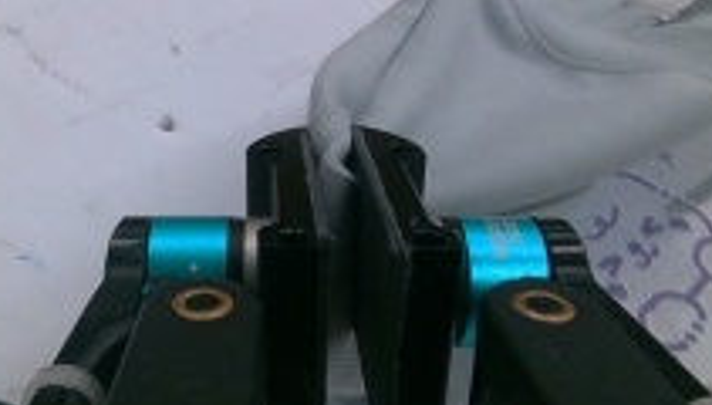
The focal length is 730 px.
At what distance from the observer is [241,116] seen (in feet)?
0.73

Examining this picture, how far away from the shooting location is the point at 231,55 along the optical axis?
0.24 meters

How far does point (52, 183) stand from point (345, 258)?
0.12 metres

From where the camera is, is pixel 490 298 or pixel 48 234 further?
pixel 48 234

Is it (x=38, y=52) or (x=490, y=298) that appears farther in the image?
(x=38, y=52)

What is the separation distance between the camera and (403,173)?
9.5cm

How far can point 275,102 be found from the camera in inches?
9.03

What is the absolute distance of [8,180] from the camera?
0.622 feet

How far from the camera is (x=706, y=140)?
0.24 metres

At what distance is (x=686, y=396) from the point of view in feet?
0.23

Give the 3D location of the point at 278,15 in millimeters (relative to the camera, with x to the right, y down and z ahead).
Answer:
(-28, -66, 254)

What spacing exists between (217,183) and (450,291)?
5.28 inches

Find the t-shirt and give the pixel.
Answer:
[528, 86]

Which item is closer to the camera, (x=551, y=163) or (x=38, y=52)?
(x=551, y=163)

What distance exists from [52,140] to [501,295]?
163 millimetres

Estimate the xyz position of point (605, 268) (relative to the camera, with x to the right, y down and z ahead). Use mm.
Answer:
(65, 17, 204)

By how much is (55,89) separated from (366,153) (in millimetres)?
148

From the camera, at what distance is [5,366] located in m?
0.16
